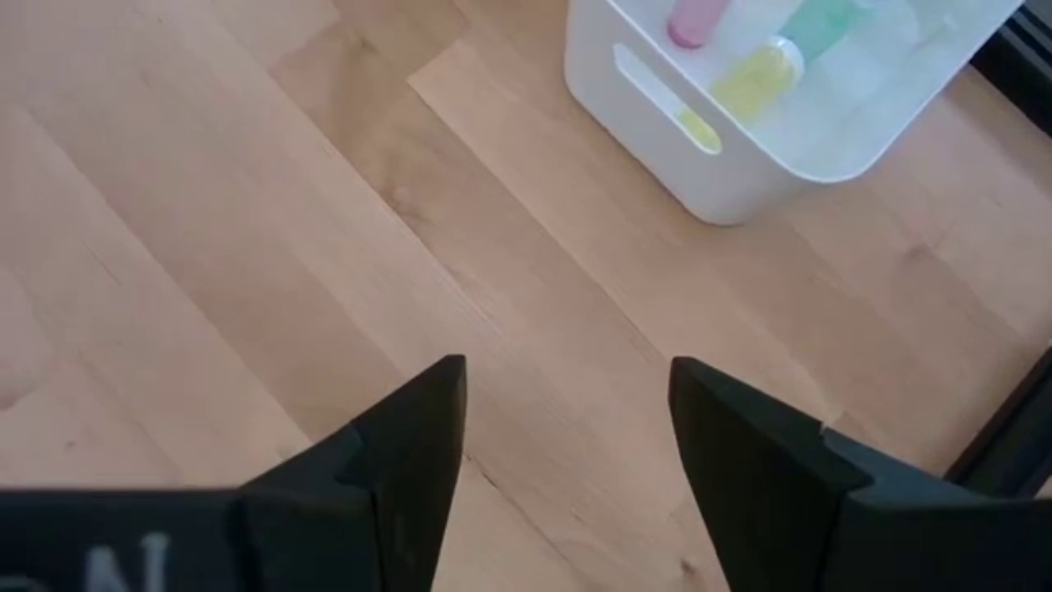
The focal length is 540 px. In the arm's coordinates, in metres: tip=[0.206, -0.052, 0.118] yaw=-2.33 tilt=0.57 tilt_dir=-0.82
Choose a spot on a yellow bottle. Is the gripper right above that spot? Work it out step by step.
Yellow bottle: pixel (765, 74)
Spot straight below the gripper: (538, 401)
Gap right in the image ≈ 0.107 m
Gap up in the image ≈ 0.151 m
Image right, in the arm's axes = (cos(yaw), sin(yaw)) = (cos(-2.33), sin(-2.33)) = (-0.688, -0.725)
Image up, in the arm's axes = (-sin(yaw), cos(yaw)) = (0.725, -0.688)
Move = gap right * image right + gap up * image up = 0.107 * (-0.688, -0.725) + 0.151 * (0.725, -0.688) = (0.036, -0.181) m
New position = tip + move = (0.206, -0.052) + (0.036, -0.181) = (0.242, -0.233) m
Length of the move = sqrt(0.036^2 + (-0.181)^2) = 0.185 m
Lined up (within 0.02 m)? 0.185 >= 0.02, so no
